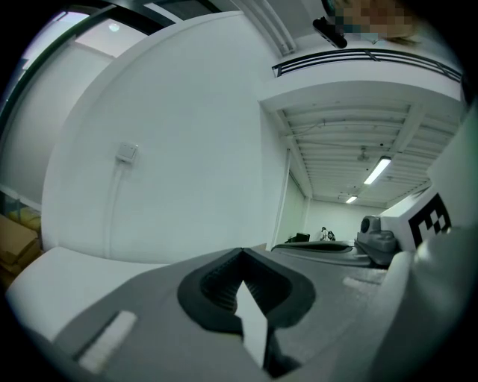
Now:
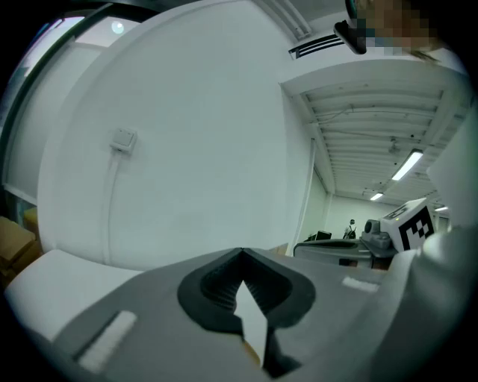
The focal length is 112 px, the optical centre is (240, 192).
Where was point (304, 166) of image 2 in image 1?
[279, 174]
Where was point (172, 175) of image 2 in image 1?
[165, 183]
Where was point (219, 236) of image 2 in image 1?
[203, 235]
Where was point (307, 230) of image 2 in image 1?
[285, 232]
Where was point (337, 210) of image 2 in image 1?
[315, 213]
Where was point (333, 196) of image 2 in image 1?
[311, 200]
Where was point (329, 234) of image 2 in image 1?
[308, 236]
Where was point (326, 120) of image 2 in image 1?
[300, 133]
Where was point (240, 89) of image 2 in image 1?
[223, 110]
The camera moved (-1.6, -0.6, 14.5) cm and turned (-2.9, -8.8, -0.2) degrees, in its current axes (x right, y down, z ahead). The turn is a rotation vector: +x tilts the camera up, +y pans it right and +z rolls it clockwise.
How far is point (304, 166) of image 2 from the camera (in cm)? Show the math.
Match in image 1: (279, 174)
Lens distortion: too large to triangulate
Depth ~ 140.9 cm
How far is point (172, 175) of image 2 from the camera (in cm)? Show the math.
Match in image 1: (165, 183)
Lens distortion: too large to triangulate
Depth ~ 43.1 cm
